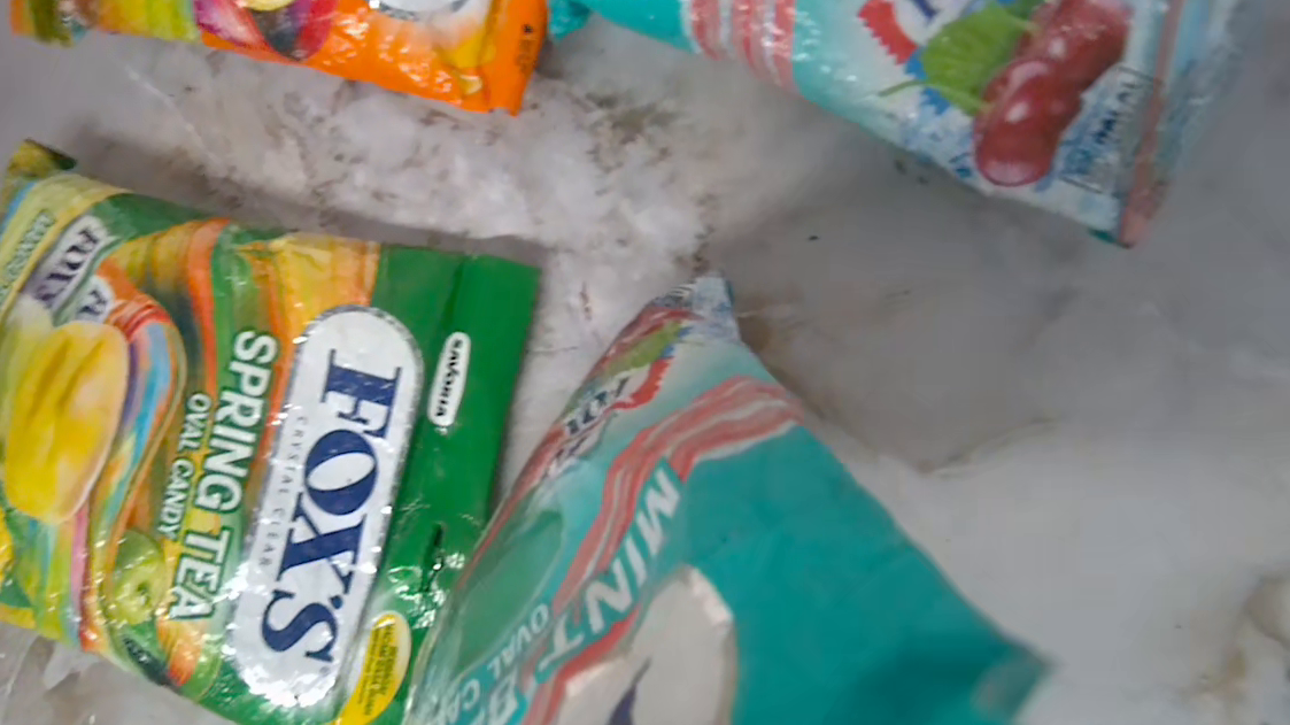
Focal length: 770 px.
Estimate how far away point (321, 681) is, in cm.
20.5
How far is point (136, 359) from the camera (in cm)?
20.4
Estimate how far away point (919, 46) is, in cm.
15.6
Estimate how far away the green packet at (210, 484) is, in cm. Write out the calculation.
True size ~ 11.9 cm
Endpoints: (161, 683), (275, 230)
Apparent size = sqrt((275 - 161)**2 + (683 - 230)**2) = 467 px
Distance = focal length * true size / apparent size = 770 * 11.9 / 467 = 19.6 cm
